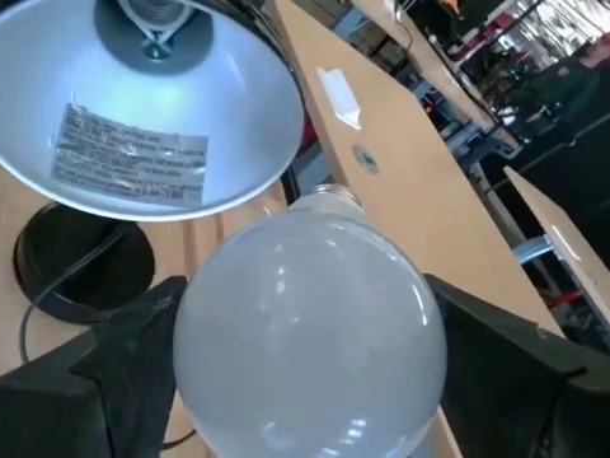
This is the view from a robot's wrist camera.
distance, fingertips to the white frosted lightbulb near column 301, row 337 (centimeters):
2.9
